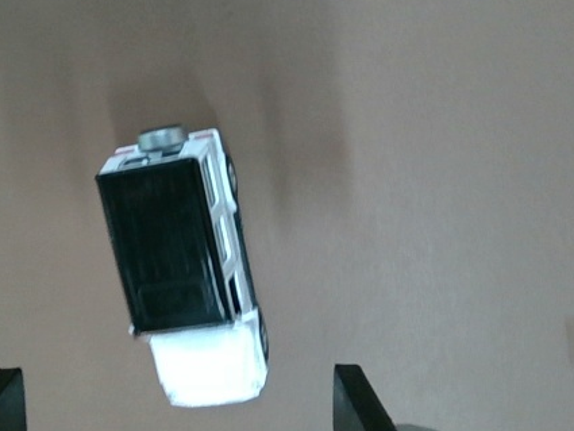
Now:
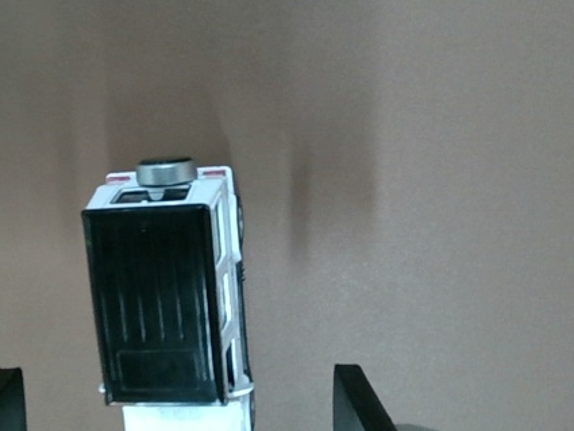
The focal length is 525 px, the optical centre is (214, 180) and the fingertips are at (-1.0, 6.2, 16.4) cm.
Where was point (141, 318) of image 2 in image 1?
[153, 258]
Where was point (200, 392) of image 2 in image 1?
[210, 315]
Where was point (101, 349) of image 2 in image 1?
[125, 290]
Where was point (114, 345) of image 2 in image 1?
[134, 284]
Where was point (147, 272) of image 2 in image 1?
[153, 219]
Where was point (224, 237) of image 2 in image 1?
[217, 186]
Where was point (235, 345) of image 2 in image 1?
[239, 279]
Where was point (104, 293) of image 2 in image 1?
[121, 241]
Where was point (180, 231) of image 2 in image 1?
[176, 182]
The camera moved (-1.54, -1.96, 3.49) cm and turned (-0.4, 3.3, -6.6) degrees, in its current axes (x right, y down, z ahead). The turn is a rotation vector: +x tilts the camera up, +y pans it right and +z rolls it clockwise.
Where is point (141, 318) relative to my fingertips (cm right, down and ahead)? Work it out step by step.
Match in image 1: (153, 258)
Lens distortion: small
With the camera's turn undone = (153, 258) rotated by (0.4, -3.3, 6.6) degrees = (114, 246)
Parallax in y = 246 - 318 = -72 px
Pixels from centre = 246 - 180 = 66 px
Depth = (focal length * move down - pixels from centre * move ahead) / parallax = (525 * (-1.96) - 66 * 3.49) / (-72) = (-1029 - 230.34) / (-72) = -1259.34 / (-72) = 17.5 cm
Right of the camera = (x - centre x) * depth / focal length = (141 - 214) * 17.5 / 525 = -2.4 cm
Down from the camera = (y - centre y) * depth / focal length = (318 - 180) * 17.5 / 525 = 4.6 cm
Offset = (right, down, depth) - fingertips = (-2.4, 4.6, 17.5) - (-1.0, 6.2, 16.4) = (-1.4, -1.6, 1.1) cm
Would closing now pinch that exact spot? maybe
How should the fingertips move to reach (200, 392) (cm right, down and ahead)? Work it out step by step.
Match in image 1: (210, 315)
Lens distortion: small
With the camera's turn undone = (210, 315) rotated by (0.4, -3.3, 6.6) degrees = (164, 308)
Parallax in y = 308 - 392 = -84 px
Pixels from centre = 308 - 180 = 128 px
Depth = (focal length * move down - pixels from centre * move ahead) / parallax = (525 * (-1.96) - 128 * 3.49) / (-84) = (-1029 - 446.72) / (-84) = -1475.72 / (-84) = 17.6 cm
Right of the camera = (x - centre x) * depth / focal length = (200 - 214) * 17.6 / 525 = -0.5 cm
Down from the camera = (y - centre y) * depth / focal length = (392 - 180) * 17.6 / 525 = 7.1 cm
Offset = (right, down, depth) - fingertips = (-0.5, 7.1, 17.6) - (-1.0, 6.2, 16.4) = (0.5, 0.9, 1.2) cm
Would closing now pinch that exact spot? maybe
